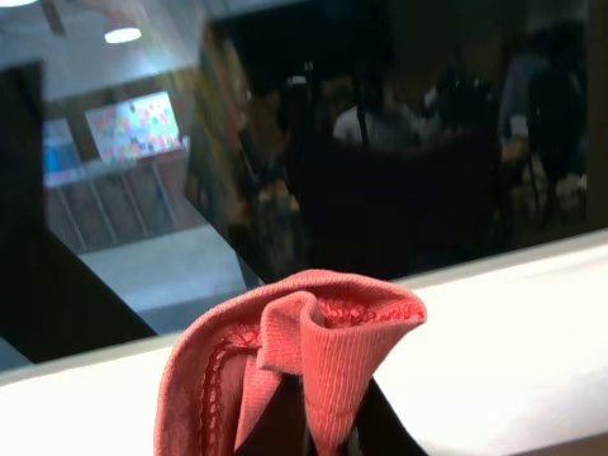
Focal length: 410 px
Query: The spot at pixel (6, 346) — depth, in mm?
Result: It's roughly 674 millimeters from the lens.
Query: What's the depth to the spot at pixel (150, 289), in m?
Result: Its depth is about 0.645 meters.
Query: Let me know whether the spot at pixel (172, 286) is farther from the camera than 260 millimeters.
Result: Yes
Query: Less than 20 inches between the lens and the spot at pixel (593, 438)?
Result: No
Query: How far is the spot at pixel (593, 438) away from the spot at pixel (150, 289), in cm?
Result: Looks like 81.8 centimeters.
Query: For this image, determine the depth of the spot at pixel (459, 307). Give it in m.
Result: About 0.621 meters from the camera.
